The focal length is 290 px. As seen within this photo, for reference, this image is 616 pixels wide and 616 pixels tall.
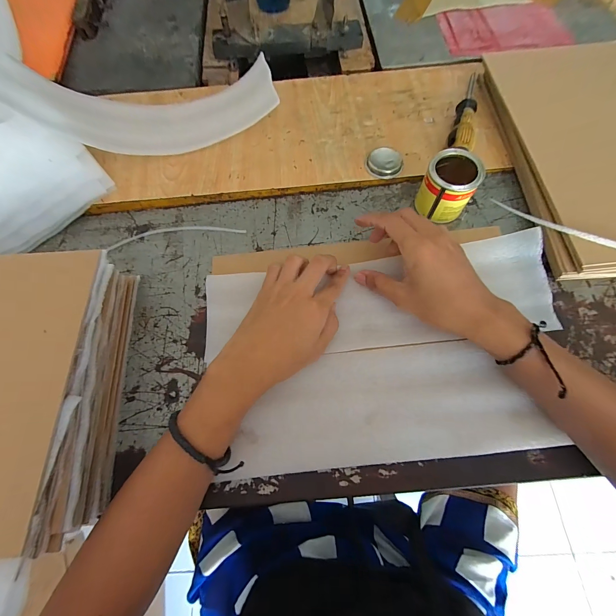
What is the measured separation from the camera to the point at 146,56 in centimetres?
49.9

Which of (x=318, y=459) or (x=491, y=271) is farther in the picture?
(x=491, y=271)

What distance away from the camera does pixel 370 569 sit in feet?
1.392

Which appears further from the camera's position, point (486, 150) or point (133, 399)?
point (486, 150)

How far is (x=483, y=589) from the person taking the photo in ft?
1.368

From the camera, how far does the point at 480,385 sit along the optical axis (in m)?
0.275

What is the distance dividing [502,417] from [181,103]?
580mm

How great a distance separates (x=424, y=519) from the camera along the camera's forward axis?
498mm

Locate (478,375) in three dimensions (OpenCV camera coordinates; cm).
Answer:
(16.2, 6.4, 27.7)

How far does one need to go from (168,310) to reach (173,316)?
10mm

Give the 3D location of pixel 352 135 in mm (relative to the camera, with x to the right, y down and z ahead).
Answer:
(62, -241, 408)

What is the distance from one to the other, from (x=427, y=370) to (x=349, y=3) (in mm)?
671

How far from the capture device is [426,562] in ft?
1.425

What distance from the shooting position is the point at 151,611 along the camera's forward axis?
88.6 centimetres

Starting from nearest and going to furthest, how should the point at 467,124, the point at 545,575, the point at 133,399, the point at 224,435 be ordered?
the point at 224,435 → the point at 133,399 → the point at 467,124 → the point at 545,575

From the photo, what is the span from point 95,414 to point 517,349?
0.372 m

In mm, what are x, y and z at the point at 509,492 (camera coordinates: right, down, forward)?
(370, 339, 536)

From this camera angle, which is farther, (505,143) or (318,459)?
(505,143)

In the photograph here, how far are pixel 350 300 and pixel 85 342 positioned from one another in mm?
251

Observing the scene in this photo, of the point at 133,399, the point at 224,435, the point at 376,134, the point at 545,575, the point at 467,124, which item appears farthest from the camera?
the point at 545,575

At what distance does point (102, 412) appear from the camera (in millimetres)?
273

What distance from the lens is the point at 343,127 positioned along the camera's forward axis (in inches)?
16.35

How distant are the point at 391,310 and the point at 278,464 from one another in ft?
0.612
